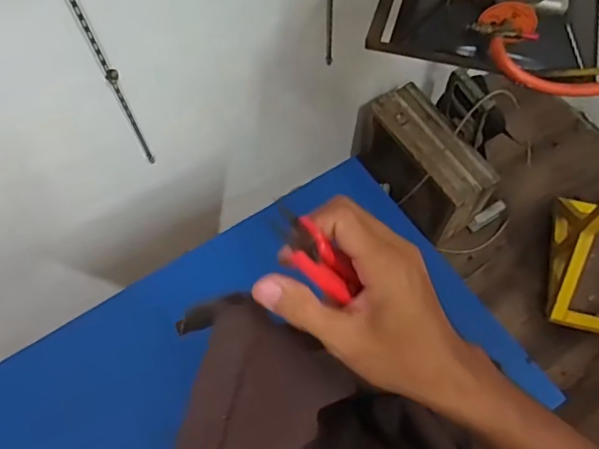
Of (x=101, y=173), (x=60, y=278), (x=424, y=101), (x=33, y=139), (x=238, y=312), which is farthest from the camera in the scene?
(x=424, y=101)

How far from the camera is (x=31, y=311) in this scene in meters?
1.356

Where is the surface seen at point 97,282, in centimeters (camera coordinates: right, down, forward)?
(-55.9, 16.1, 146.0)

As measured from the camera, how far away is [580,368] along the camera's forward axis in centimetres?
152.8

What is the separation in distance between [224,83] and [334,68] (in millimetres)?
382

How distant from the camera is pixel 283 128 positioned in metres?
1.470

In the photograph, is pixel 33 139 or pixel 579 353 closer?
pixel 33 139

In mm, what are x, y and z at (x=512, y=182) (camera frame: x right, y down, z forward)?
(648, -129, 1600)

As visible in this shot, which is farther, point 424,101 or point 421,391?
point 424,101

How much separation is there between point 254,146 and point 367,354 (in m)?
1.223

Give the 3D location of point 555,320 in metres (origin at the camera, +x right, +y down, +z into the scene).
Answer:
(0.706, 0.264, 1.454)

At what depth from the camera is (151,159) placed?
1215mm

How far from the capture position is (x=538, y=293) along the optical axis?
5.249ft

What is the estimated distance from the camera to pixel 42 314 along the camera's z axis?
1.381 m

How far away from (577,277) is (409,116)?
0.642 metres

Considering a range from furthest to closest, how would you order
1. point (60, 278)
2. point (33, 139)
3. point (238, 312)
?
point (60, 278)
point (33, 139)
point (238, 312)

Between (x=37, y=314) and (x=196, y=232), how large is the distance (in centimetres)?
47.4

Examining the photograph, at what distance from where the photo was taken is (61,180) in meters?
1.145

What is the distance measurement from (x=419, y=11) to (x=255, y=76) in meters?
0.474

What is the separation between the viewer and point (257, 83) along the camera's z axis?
1.308 meters

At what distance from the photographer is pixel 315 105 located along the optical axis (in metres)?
1.500

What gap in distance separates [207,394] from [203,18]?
967 mm

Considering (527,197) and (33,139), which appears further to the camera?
(527,197)
